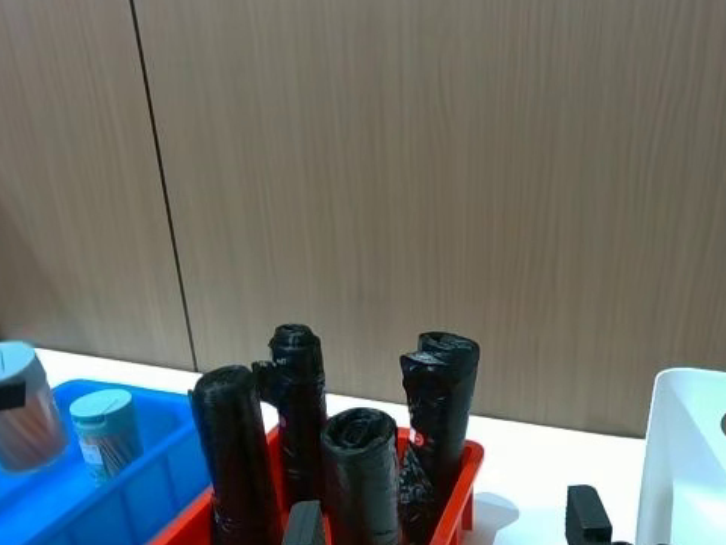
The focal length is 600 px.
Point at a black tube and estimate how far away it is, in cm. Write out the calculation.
Position in the image: (247, 532)
Edge pixels: (211, 474), (268, 465)
Size in pixels = sqrt((268 - 211)^2 + (474 - 465)^2) = 58 px
True size: about 3.5 cm
Distance = focal length * true size / size in pixels = 600 * 3.5 / 58 = 36.2 cm
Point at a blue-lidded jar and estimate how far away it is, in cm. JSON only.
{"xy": [103, 415], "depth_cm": 49.6}
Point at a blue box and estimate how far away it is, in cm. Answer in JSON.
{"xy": [38, 536], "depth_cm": 37.8}
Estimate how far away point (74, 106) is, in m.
0.68
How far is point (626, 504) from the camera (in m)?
0.52
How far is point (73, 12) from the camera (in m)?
0.64
